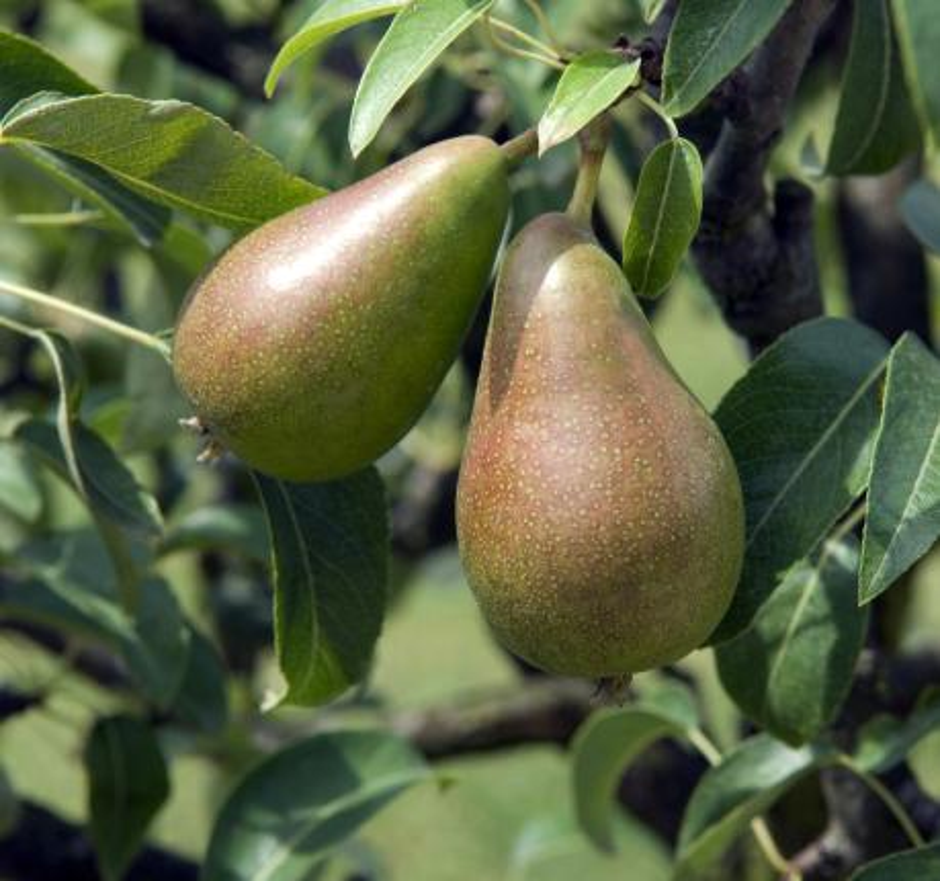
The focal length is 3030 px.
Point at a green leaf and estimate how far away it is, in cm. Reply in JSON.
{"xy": [801, 445], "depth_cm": 67.9}
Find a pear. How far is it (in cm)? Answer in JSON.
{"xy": [592, 472], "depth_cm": 60.4}
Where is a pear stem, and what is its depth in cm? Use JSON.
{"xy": [588, 171], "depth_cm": 64.7}
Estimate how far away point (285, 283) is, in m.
0.631
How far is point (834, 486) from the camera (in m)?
0.673
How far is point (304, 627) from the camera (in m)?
0.727
